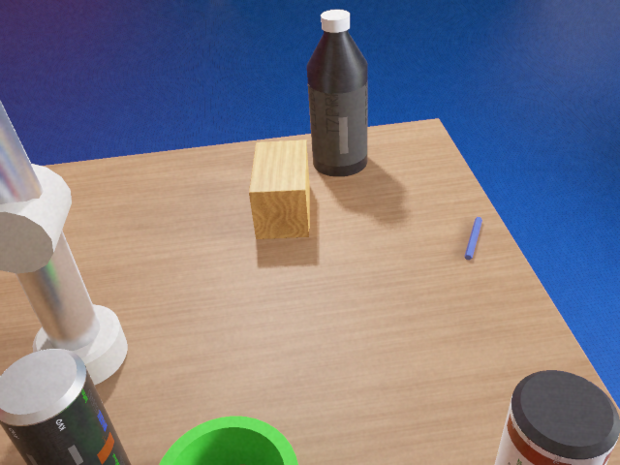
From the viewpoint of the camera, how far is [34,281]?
44.1 centimetres

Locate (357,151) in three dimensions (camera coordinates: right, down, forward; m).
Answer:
(0.056, -0.095, 0.709)

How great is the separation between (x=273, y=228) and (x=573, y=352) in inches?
12.01

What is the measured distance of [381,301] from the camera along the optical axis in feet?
1.839

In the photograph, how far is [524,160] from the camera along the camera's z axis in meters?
1.842

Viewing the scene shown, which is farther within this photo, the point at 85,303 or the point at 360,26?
the point at 360,26

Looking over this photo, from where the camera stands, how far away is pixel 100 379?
1.644 feet

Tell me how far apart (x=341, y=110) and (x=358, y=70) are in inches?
1.87

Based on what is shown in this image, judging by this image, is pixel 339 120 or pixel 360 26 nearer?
pixel 339 120

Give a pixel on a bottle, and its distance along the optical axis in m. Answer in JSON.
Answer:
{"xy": [338, 100], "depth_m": 0.660}

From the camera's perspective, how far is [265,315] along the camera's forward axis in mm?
556

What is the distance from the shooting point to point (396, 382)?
19.31 inches

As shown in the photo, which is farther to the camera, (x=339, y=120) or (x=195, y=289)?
(x=339, y=120)

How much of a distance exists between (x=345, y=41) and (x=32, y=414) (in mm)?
472

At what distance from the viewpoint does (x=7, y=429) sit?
335mm

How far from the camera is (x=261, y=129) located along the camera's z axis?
6.843 ft

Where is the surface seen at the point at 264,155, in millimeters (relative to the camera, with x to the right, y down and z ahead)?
(-49, -83, 655)

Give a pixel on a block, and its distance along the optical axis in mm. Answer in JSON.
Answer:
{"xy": [280, 190], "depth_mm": 602}

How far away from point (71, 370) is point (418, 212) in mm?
416
